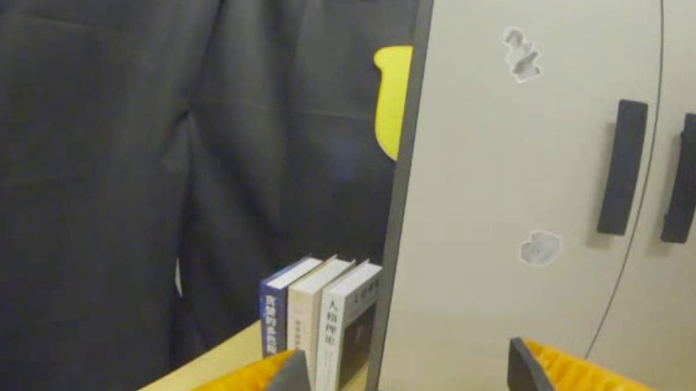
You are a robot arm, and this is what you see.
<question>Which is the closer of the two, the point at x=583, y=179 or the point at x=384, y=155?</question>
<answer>I'd say the point at x=583, y=179.</answer>
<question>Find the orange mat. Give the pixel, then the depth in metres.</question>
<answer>I don't see the orange mat anywhere in the frame.</answer>
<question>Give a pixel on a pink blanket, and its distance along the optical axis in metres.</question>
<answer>There isn't a pink blanket in this view.</answer>
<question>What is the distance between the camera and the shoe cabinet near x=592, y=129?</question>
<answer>It's roughly 0.346 metres from the lens.</answer>
